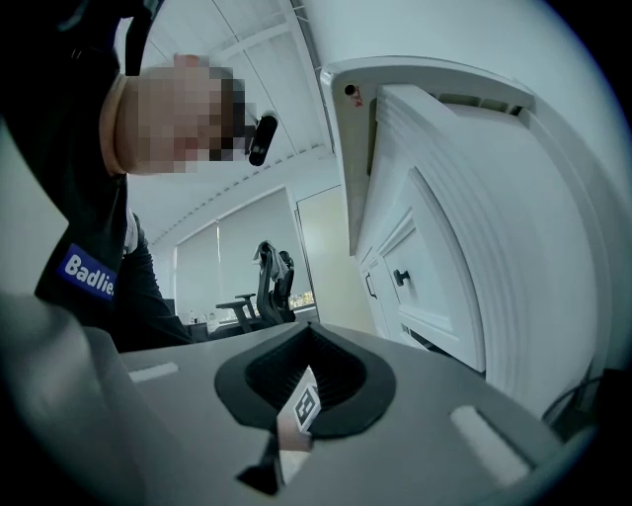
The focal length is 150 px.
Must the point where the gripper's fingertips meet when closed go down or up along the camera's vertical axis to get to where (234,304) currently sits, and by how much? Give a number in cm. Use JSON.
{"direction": "down", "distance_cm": 36.0}

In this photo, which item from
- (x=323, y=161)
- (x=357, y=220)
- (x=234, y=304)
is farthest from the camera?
(x=323, y=161)

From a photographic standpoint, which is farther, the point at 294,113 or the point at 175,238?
the point at 175,238

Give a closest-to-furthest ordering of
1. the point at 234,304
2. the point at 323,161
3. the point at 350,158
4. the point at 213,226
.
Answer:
the point at 350,158
the point at 234,304
the point at 323,161
the point at 213,226

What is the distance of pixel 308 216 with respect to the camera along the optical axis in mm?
1829

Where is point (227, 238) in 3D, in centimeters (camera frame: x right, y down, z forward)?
(-181.0, -25.3, 287.5)

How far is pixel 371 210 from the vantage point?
14.11 inches

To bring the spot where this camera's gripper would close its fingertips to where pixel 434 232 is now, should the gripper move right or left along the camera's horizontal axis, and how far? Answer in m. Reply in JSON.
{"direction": "right", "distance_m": 0.135}

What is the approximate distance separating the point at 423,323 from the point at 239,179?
3345mm

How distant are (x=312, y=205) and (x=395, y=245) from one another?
5.691 feet

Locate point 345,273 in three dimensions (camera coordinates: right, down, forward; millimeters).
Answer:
(298, 216, 1409)

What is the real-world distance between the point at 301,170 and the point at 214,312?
132.74 inches

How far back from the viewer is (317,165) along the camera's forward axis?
2.499m

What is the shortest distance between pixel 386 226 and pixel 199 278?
3.876 meters

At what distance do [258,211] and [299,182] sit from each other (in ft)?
3.271

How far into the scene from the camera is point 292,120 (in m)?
1.837

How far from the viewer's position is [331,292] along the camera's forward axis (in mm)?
1377

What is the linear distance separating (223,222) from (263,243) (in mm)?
2233

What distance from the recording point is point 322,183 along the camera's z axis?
2421 mm

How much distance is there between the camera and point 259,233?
2.707 metres

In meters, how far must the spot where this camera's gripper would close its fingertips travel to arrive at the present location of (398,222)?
0.194

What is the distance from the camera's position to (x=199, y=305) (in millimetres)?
2811

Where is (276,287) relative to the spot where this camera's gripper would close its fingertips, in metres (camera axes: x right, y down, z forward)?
(-0.413, 0.347, 1.488)

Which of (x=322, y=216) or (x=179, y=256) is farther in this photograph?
(x=179, y=256)

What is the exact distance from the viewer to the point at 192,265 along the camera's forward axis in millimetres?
3040

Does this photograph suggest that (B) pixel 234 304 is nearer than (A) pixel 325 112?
Yes

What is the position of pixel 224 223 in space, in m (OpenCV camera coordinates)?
(-1.955, -0.589, 2.965)
